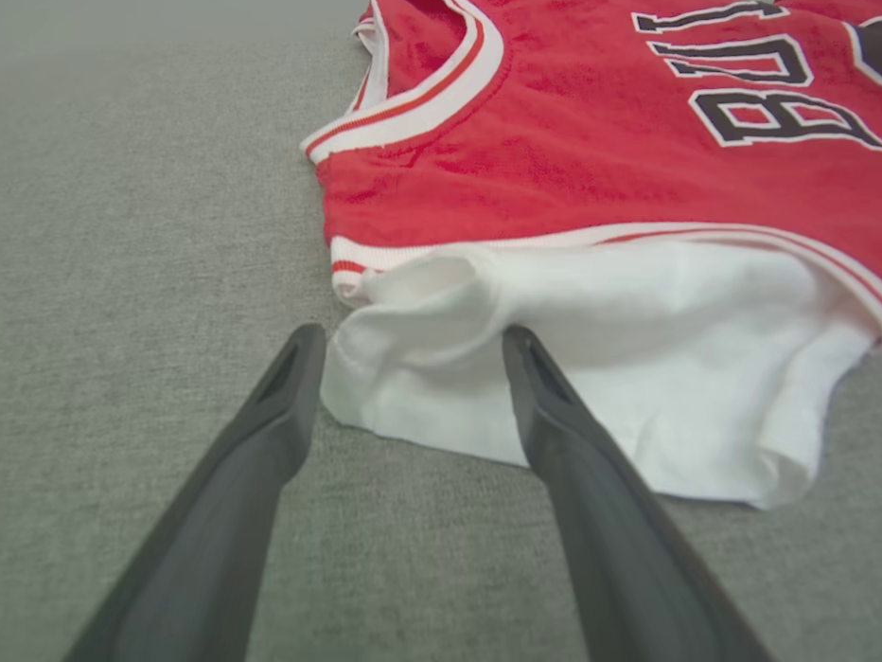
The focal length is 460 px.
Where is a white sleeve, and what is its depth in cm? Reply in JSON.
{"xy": [674, 359], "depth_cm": 11.6}
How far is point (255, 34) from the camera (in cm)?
29.1
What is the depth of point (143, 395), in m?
0.125
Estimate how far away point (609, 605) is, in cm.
5.6
